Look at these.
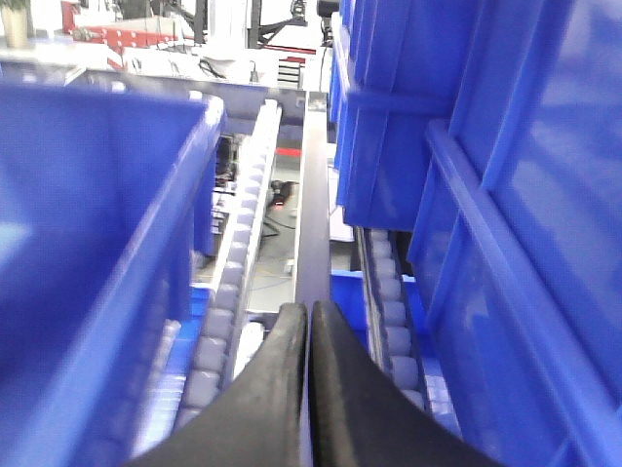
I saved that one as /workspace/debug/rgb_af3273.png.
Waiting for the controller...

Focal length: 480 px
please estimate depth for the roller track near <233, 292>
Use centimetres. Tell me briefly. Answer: Depth: 50 centimetres.
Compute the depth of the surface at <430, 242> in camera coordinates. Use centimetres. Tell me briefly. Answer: The depth is 49 centimetres.
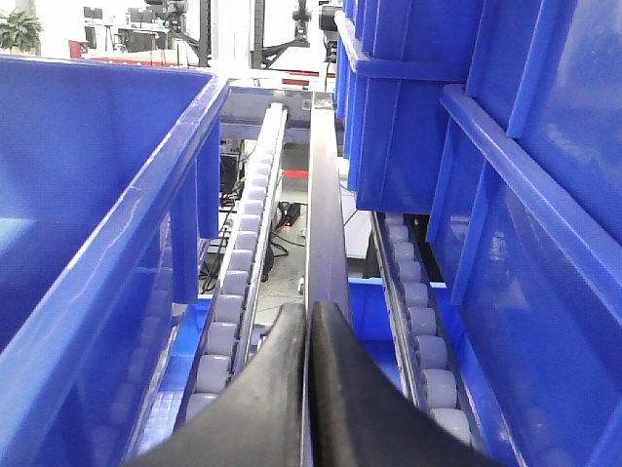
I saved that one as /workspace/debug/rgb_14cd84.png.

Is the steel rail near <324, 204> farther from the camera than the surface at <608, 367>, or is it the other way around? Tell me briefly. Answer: The steel rail near <324, 204> sits farther back.
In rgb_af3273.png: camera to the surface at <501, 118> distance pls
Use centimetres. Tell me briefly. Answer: 35 centimetres, roughly.
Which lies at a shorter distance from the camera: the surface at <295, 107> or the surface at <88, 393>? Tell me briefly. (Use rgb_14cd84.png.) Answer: The surface at <88, 393> is closer.
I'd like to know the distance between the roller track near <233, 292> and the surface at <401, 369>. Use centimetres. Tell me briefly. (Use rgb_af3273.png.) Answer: 18 centimetres or so.
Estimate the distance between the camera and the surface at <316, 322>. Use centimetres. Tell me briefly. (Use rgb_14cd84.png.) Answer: Its depth is about 11 centimetres.
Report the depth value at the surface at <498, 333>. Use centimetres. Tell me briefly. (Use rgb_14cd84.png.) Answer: Estimated at 35 centimetres.
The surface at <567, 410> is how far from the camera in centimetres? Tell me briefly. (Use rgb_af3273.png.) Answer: Looks like 22 centimetres.
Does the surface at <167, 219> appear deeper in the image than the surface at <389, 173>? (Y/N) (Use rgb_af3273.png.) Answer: N
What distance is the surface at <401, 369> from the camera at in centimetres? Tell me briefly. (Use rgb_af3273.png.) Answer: It's about 44 centimetres away.
